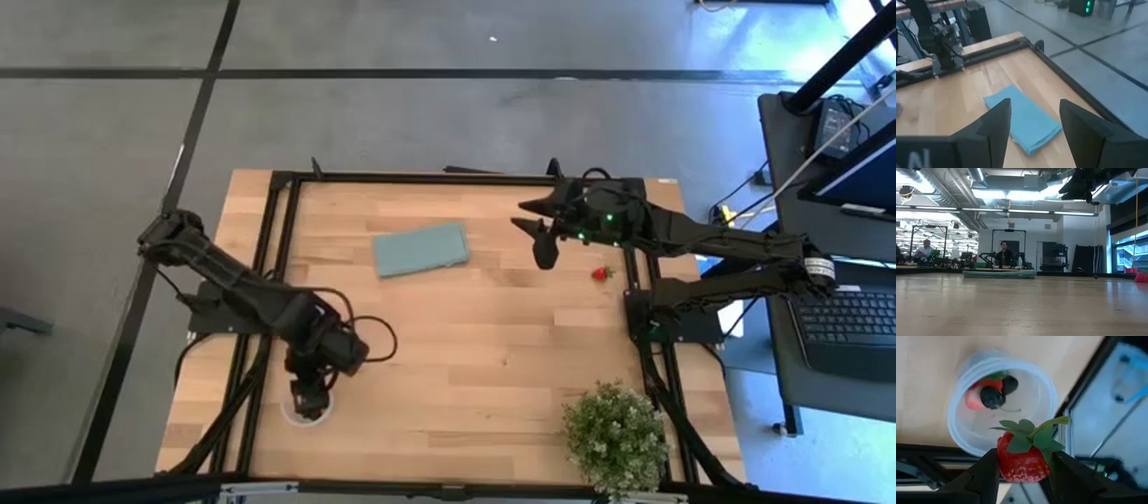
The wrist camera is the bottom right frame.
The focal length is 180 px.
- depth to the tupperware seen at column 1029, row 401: 11.0 inches
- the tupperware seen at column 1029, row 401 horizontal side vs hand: Right
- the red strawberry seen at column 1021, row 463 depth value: 3.5 inches
